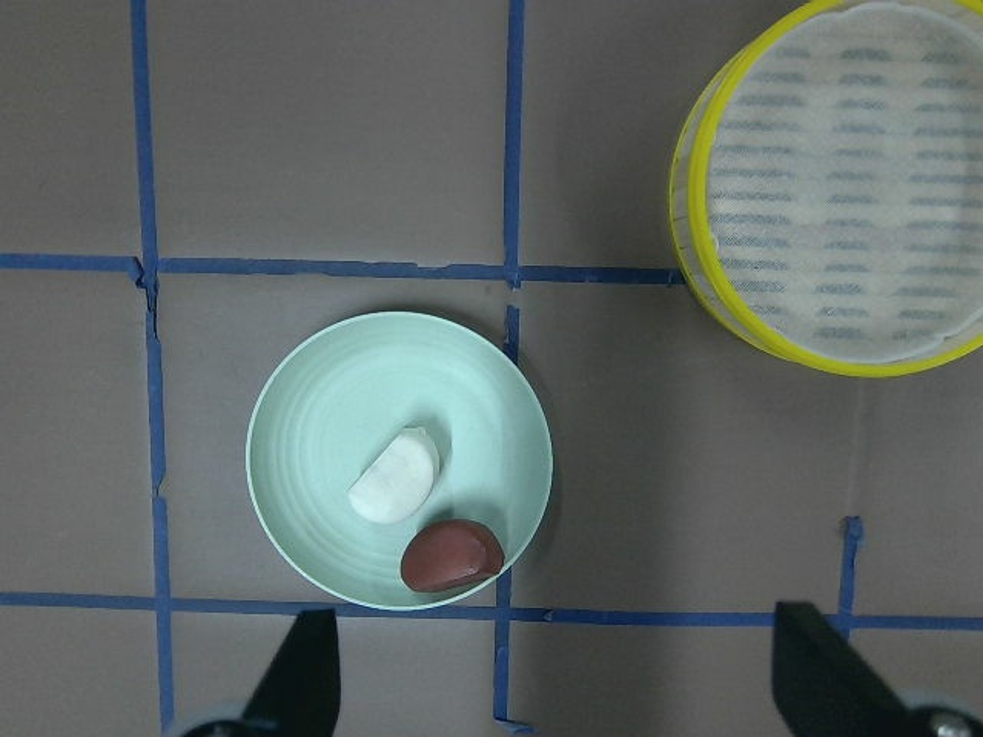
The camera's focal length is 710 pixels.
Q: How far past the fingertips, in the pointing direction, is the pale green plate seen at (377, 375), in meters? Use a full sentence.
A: In the gripper's forward direction, the gap from the tips to the pale green plate measures 0.32 m.
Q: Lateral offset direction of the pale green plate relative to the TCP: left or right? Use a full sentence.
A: The side of the gripper that the pale green plate is on is the left.
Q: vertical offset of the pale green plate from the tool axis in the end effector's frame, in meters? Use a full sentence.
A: In the gripper frame, the pale green plate's up/down displacement from the approach line is 0.02 m up.
